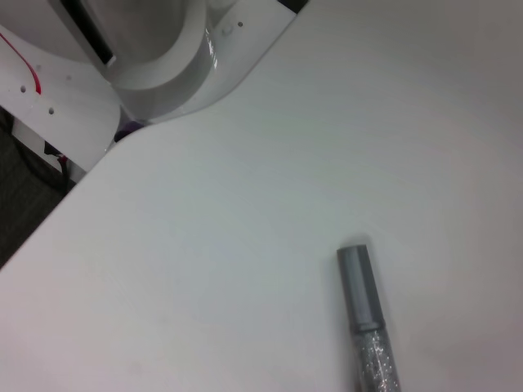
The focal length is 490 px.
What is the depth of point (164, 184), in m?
0.21
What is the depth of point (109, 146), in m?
0.71
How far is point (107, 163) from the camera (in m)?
0.21
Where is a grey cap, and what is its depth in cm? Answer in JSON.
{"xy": [364, 308], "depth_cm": 19.4}
